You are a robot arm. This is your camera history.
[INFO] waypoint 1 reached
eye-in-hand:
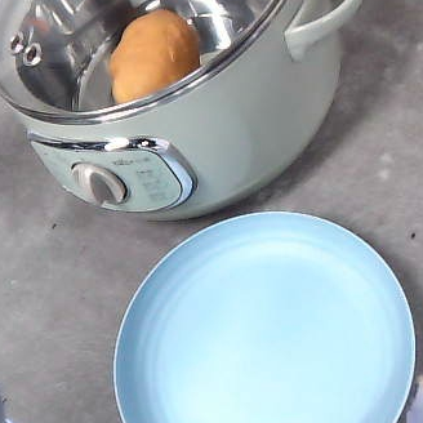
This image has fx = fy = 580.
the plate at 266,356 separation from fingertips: 0.264 m
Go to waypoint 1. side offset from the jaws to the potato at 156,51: 0.035 m to the left
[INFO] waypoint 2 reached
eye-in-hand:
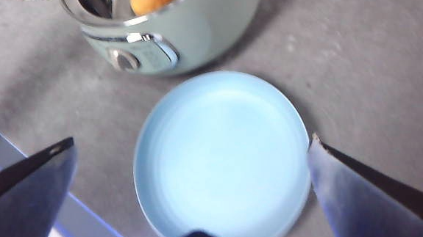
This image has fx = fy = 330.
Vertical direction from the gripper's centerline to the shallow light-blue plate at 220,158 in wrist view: Down
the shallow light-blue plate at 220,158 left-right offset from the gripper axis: 0.032 m to the right
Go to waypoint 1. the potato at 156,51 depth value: 0.405 m
